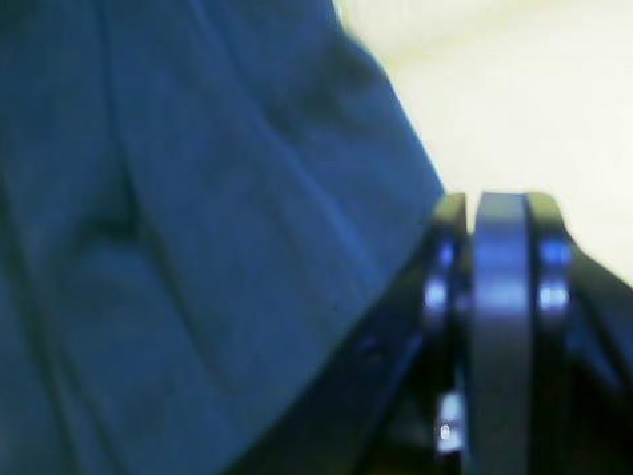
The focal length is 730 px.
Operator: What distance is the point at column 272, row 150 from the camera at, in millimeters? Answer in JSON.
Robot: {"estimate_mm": 289}
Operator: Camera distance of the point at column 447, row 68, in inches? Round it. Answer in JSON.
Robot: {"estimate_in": 11}
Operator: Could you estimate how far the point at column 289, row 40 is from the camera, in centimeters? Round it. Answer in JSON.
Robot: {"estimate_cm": 30}
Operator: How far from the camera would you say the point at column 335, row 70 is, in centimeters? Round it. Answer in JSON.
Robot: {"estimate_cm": 30}
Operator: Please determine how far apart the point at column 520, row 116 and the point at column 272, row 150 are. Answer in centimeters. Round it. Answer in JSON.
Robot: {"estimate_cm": 9}
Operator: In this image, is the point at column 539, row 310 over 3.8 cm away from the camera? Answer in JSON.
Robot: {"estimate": true}
